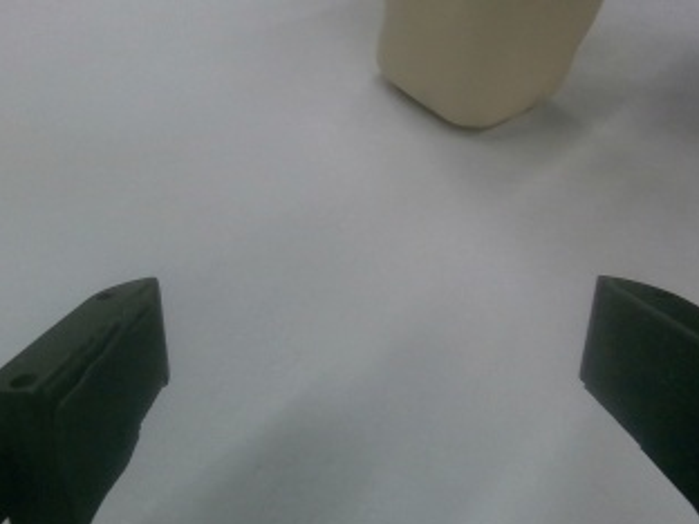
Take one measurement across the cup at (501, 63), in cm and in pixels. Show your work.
True size ≈ 9.2 cm
Endpoints: (379, 63), (570, 63)
Size in the image = 570 - 379 = 191 px
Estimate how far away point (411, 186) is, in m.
0.210
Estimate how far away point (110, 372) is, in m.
0.071
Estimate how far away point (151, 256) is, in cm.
17.3
